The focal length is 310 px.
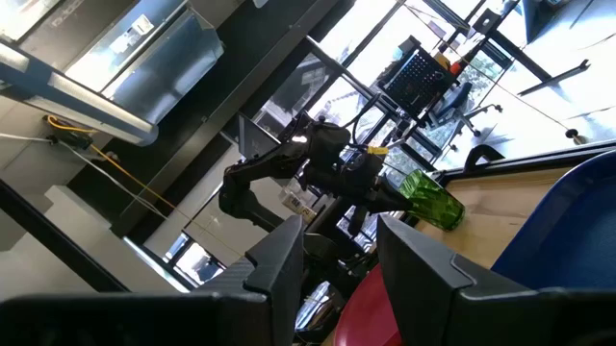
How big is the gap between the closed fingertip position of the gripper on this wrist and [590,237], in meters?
0.37

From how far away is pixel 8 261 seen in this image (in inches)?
108.52

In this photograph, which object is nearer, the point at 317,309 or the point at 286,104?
the point at 317,309

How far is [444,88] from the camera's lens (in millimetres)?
2392

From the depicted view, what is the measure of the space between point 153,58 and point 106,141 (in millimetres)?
1415

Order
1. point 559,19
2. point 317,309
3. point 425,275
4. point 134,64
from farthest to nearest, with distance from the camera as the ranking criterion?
point 559,19 > point 134,64 > point 317,309 > point 425,275

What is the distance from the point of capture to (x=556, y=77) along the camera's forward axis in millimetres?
2752

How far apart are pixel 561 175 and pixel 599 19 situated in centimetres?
360.3

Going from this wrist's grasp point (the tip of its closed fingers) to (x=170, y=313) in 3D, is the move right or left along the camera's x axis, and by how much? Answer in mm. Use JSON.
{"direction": "left", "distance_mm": 27}

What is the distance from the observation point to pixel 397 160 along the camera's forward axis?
2.89 metres

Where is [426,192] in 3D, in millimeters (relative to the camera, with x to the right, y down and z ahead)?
(210, 37, 583)

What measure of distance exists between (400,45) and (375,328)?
2.29 meters

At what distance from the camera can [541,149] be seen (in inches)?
86.93

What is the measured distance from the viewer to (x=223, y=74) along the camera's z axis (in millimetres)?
3538

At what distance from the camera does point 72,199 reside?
335.5cm

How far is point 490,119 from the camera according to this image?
3.43m

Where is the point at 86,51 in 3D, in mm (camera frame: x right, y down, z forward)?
(-1433, -765, 1936)

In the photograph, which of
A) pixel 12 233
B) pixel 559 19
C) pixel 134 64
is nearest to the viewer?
pixel 134 64

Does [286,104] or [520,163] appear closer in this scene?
[520,163]

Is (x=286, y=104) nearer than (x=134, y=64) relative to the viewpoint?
No

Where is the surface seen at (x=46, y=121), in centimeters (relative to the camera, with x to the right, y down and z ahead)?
(-226.5, -43.7, 261.0)

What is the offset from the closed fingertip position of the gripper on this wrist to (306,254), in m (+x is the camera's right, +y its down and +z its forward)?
(-0.029, 0.173, 0.628)

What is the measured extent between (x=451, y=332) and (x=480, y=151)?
0.71 metres

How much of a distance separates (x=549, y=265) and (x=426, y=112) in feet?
7.30

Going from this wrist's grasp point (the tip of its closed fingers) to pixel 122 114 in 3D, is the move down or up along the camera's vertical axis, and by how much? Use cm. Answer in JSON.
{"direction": "up", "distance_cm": 42.2}

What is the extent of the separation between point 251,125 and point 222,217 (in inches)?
93.34

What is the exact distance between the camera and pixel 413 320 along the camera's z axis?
0.255ft
